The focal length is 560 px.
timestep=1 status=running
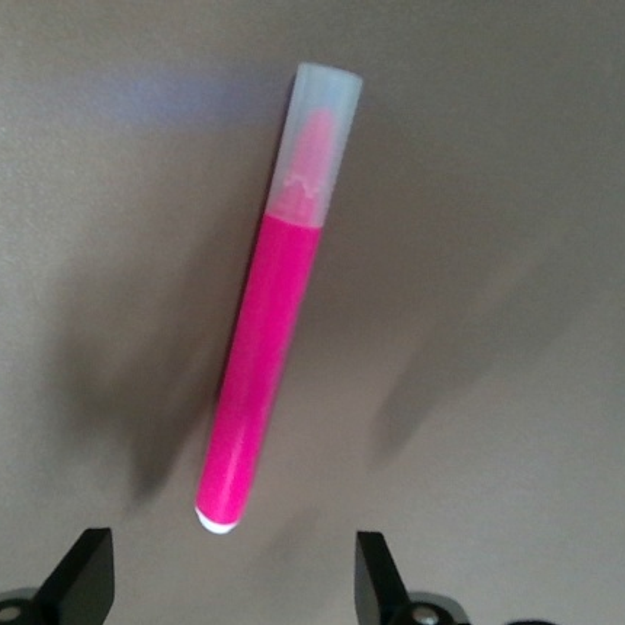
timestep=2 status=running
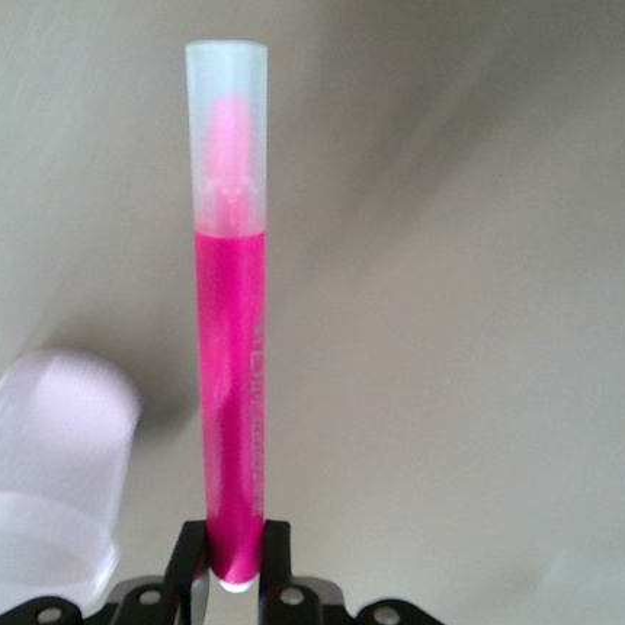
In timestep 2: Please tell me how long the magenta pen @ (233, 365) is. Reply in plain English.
The longest measurement of the magenta pen @ (233, 365) is around 13 centimeters.
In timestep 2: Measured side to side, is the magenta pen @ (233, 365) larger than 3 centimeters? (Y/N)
N.
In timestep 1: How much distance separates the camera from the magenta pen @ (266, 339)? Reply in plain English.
The picture puts the magenta pen @ (266, 339) at a depth of 15 centimeters.
